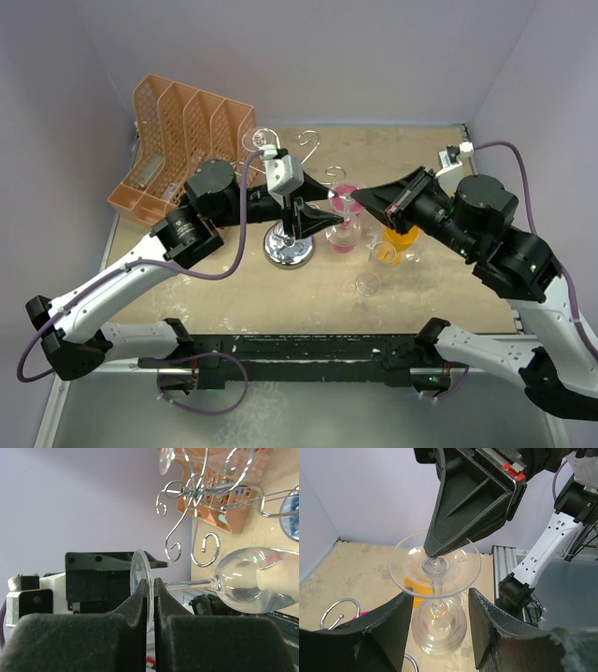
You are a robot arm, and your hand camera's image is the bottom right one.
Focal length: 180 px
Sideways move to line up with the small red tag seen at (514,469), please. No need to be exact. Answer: Best guess: 2 in right.
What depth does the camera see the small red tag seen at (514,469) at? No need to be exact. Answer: About 5 in from the camera.
